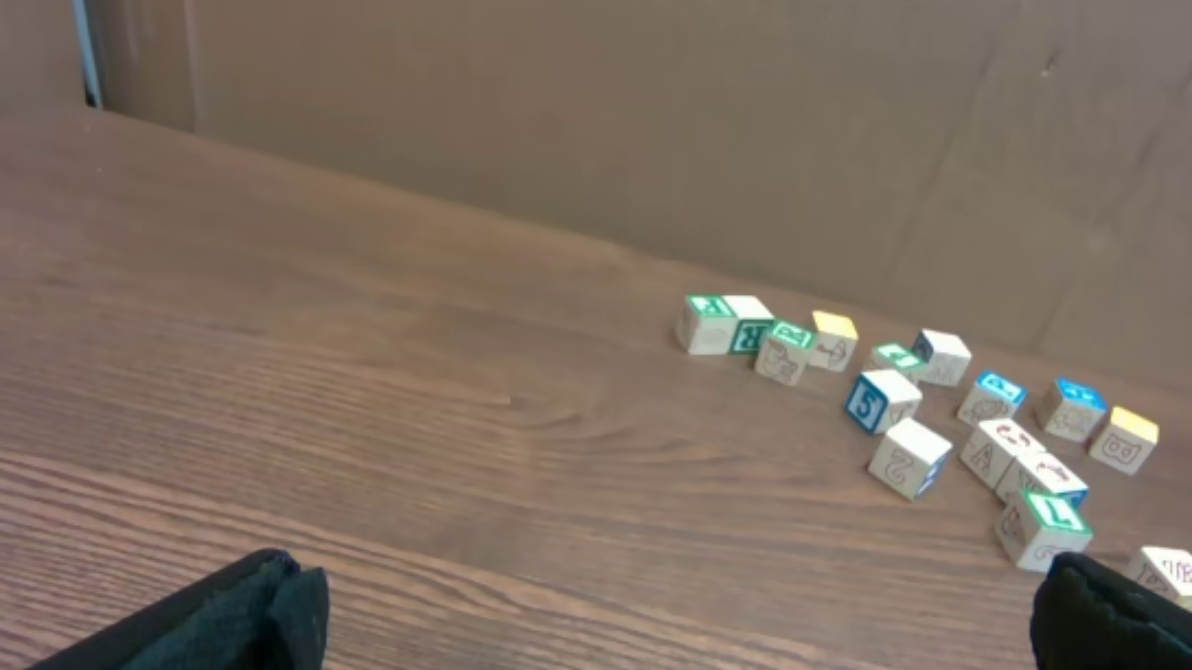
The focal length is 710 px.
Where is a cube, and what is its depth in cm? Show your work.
Location: (910, 456)
Edge pixels: (881, 440), (936, 475)
Size in pixels = √((936 − 881)² + (475 − 440)²) = 65 px
True size ≈ 3.5 cm
Distance = focal length × true size ÷ size in pixels = 710 × 3.5 ÷ 65 = 38.2 cm
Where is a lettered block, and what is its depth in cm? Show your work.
Location: (1125, 441)
Edge pixels: (1110, 466), (1138, 417)
Size in pixels = √((1138 − 1110)² + (466 − 417)²) = 56 px
True size ≈ 3.9 cm
Distance = focal length × true size ÷ size in pixels = 710 × 3.9 ÷ 56 = 49.4 cm
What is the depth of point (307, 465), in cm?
32.4
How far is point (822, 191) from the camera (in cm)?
59.0
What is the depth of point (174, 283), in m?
0.421
